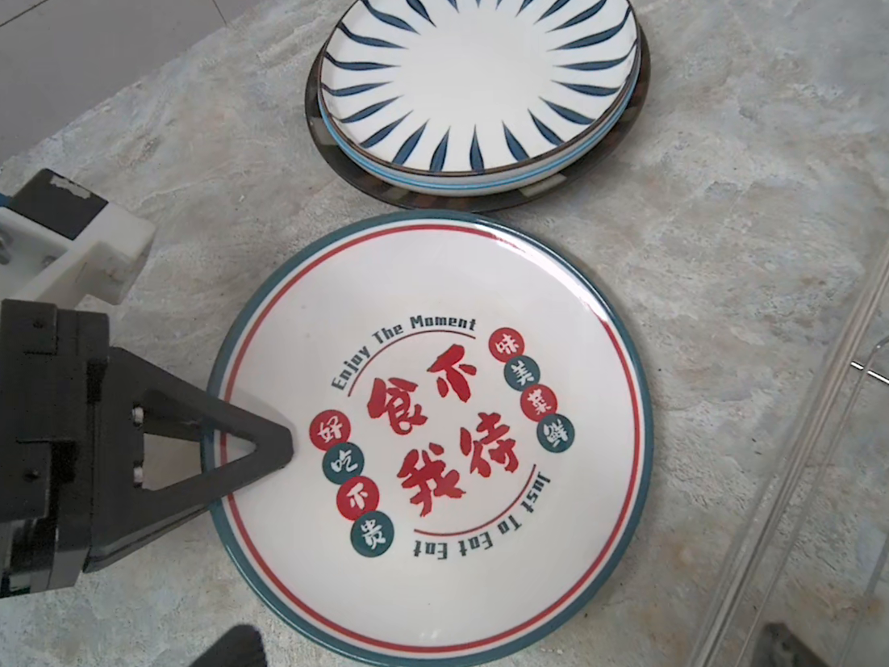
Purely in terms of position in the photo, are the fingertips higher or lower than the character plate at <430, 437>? Lower.
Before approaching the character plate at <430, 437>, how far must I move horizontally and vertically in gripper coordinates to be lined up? 2.8 cm to the left / 6.8 cm down.
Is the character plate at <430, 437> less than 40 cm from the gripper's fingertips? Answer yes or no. Yes.
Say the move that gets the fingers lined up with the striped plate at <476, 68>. 0.7 cm to the left / 8.0 cm up.
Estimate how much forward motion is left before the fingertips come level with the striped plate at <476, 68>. 32.8 cm.
